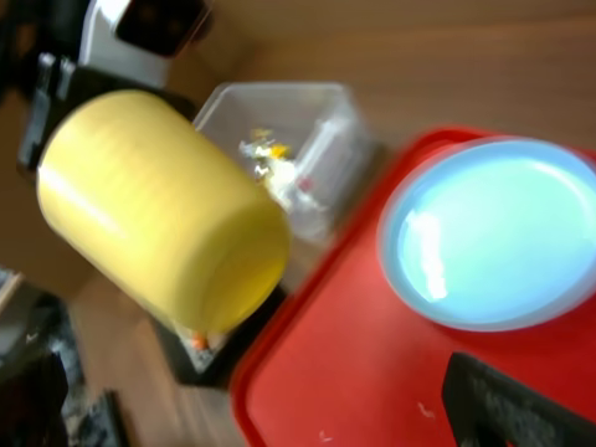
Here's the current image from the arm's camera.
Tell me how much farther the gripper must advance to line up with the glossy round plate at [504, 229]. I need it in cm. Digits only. 24.9
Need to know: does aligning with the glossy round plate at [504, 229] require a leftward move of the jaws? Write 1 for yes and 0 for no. 0
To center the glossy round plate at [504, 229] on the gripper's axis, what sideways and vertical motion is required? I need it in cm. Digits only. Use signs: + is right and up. 22.3, -8.1
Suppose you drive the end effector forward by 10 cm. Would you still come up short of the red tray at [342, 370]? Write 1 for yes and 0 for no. 1
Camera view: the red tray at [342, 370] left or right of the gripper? right
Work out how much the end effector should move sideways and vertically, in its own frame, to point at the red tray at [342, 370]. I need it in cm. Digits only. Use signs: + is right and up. 9.0, -23.2
